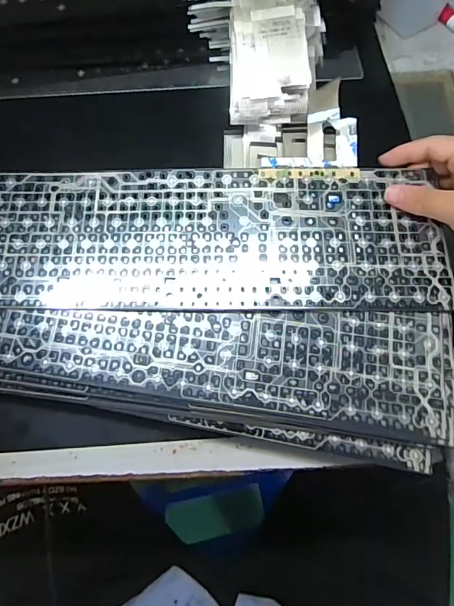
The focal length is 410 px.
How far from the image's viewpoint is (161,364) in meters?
0.32

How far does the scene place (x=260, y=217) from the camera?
1.093ft

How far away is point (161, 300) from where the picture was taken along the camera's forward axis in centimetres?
32.3

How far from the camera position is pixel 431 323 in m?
0.33

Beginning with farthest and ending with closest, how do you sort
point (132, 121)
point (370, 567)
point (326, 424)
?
point (370, 567), point (132, 121), point (326, 424)

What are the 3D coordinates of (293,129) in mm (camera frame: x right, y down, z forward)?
(63, -171, 376)

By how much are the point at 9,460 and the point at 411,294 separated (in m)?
0.34

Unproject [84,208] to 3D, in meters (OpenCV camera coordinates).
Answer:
(-0.122, -0.085, 0.339)

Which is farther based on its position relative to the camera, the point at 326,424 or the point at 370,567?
the point at 370,567

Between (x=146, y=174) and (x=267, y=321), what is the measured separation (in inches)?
6.35

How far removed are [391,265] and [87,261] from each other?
24.5 centimetres

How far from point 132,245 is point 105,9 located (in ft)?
0.82

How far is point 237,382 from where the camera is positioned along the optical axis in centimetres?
31.6

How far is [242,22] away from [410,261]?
0.829 feet

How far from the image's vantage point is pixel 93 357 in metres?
0.32

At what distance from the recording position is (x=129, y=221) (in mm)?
336

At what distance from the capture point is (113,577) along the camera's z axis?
577mm

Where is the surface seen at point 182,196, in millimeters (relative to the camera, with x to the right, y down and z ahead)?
(-39, -95, 339)

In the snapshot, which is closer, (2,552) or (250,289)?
(250,289)

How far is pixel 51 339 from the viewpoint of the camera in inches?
12.57

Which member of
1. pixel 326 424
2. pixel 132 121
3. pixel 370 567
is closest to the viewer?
pixel 326 424

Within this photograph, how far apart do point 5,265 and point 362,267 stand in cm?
28.9

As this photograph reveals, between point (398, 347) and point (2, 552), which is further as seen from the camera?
point (2, 552)
